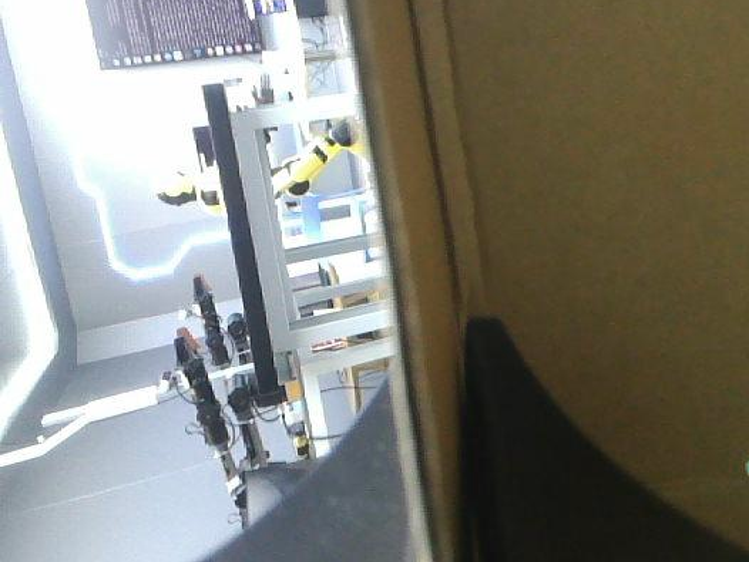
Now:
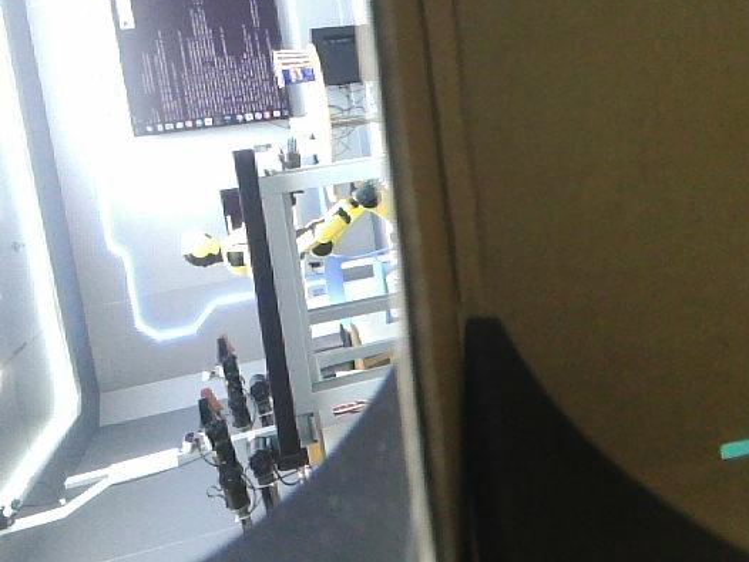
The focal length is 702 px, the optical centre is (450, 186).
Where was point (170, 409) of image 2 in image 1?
[147, 347]
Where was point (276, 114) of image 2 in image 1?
[248, 48]
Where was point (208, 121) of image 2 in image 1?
[177, 55]
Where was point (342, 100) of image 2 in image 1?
[316, 33]
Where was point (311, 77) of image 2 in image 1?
[282, 8]
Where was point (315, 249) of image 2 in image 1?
[291, 188]
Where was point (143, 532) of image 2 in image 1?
[124, 466]
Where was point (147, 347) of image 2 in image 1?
[122, 286]
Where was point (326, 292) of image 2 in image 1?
[303, 232]
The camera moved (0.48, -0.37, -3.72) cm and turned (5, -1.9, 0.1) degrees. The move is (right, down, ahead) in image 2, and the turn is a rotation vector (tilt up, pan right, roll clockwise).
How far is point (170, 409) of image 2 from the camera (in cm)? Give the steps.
In image 1: (147, 347)
Lens distortion: small
Corrected for the turn = (147, 347) rotated by (-5, 1.9, -0.1) degrees = (168, 411)
Shift in x = 168 - 170 = -2 px, too small to triangulate
Estimated depth: about 453.7 cm
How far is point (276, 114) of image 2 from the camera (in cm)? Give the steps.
In image 1: (248, 48)
Lens distortion: small
Corrected for the turn = (248, 48) rotated by (-5, 1.9, -0.1) degrees = (275, 112)
Shift in y = 112 - 114 = -2 px, too small to triangulate
Estimated depth: about 444.3 cm
